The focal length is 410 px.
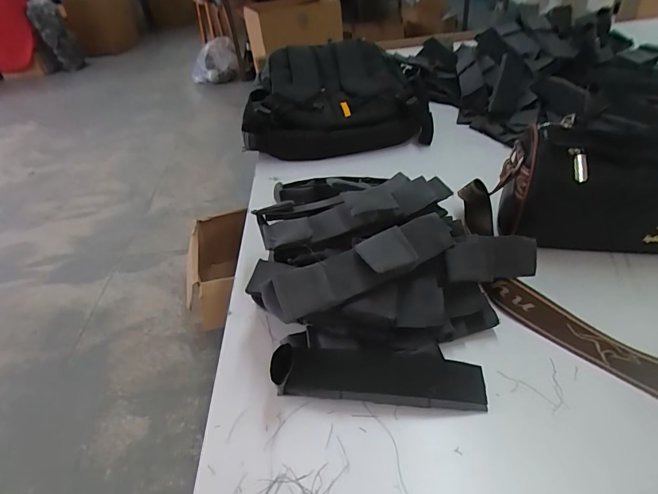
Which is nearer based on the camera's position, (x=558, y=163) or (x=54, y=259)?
(x=558, y=163)

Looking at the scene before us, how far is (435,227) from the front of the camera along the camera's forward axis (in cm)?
43.9

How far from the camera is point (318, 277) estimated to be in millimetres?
392

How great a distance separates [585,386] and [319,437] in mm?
249

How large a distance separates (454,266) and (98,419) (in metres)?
1.368

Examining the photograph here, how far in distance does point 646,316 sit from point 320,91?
0.651m

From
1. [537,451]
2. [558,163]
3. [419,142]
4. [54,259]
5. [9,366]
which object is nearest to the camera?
[537,451]

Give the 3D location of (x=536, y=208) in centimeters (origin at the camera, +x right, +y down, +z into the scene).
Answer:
(24.2, -4.5, 48.3)

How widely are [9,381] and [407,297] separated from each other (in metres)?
1.816

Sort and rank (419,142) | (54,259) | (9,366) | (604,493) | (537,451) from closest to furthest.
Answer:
(604,493) → (537,451) → (419,142) → (9,366) → (54,259)

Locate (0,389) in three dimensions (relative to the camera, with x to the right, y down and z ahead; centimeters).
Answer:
(-124.7, 54.0, 156.8)

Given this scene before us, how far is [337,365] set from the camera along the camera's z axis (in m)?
0.389

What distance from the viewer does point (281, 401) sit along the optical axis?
0.396m

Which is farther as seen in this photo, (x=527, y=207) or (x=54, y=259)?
(x=54, y=259)

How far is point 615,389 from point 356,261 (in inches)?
10.31

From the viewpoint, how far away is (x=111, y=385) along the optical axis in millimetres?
1396

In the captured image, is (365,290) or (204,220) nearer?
(365,290)

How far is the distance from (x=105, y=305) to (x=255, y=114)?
1.501 meters

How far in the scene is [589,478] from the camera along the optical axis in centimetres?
32.1

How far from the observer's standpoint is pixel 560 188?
0.468 m

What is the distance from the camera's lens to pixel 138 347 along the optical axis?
1522 mm

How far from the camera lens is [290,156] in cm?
81.3

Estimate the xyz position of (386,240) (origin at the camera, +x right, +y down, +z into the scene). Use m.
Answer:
(0.057, -0.007, 0.410)
